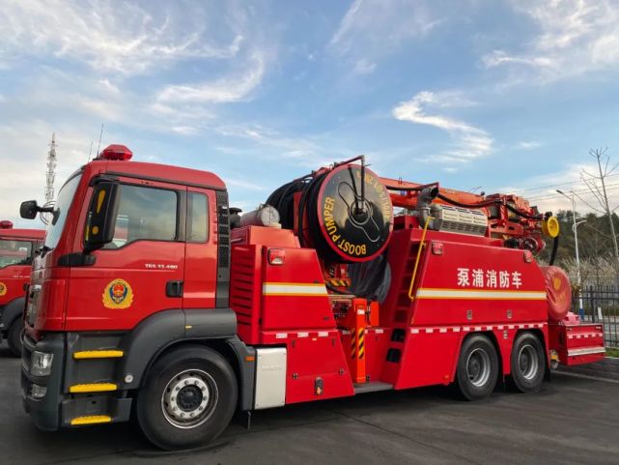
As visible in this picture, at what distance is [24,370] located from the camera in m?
4.75

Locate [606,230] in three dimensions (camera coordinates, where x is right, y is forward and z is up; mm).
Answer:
(24687, 40719, 160)

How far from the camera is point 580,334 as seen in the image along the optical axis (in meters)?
8.80

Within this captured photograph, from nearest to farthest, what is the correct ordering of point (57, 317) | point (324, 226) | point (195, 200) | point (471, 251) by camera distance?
point (57, 317), point (195, 200), point (324, 226), point (471, 251)

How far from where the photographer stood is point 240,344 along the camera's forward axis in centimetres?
510

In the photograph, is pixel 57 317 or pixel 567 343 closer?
pixel 57 317

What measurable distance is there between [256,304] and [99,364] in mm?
1633

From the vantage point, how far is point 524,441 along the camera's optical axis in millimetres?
5359

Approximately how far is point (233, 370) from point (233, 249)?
1339 millimetres

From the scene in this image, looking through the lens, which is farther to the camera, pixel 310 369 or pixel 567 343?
pixel 567 343

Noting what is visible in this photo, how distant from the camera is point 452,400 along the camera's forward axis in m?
7.29

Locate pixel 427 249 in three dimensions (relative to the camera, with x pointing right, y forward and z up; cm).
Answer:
(167, 694, -25)

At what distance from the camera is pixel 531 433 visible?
566 centimetres

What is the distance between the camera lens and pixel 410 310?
6.69 meters

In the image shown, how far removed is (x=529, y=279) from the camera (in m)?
8.22

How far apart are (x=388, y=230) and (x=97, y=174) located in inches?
151

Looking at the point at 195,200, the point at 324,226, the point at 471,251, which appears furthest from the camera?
the point at 471,251

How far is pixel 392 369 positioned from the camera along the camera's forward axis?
6.52 metres

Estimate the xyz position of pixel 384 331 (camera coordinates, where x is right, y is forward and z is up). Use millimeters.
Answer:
(1036, 6750, -1355)

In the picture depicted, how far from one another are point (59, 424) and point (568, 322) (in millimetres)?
8411

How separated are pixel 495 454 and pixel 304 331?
2313mm

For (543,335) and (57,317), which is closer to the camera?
(57,317)

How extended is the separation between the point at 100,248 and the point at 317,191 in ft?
9.14
